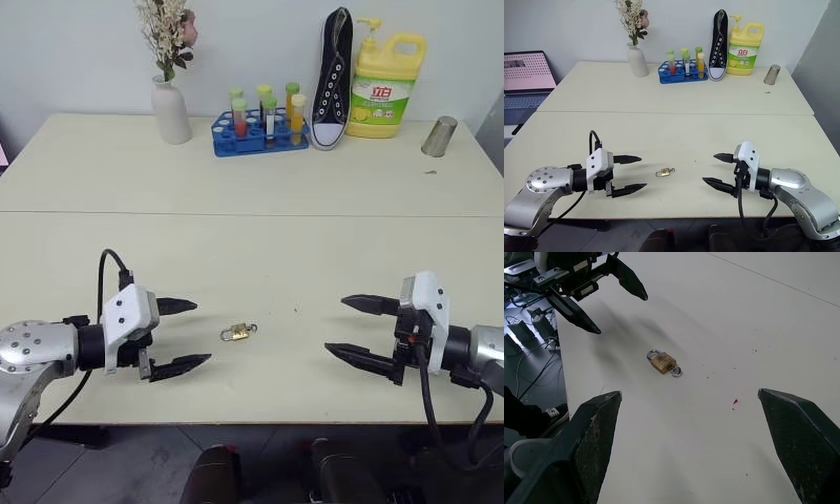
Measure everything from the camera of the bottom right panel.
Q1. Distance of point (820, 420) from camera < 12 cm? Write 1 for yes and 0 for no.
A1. 1

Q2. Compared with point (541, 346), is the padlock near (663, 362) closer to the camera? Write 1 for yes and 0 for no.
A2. 1

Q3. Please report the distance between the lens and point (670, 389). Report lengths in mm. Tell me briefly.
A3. The estimated depth of point (670, 389) from the camera is 230 mm.

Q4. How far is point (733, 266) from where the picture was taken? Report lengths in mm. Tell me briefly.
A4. The z-distance from the camera to point (733, 266) is 406 mm.

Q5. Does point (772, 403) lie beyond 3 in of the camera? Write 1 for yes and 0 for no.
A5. 1

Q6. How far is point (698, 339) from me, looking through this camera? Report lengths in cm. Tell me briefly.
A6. The depth of point (698, 339) is 27.7 cm.

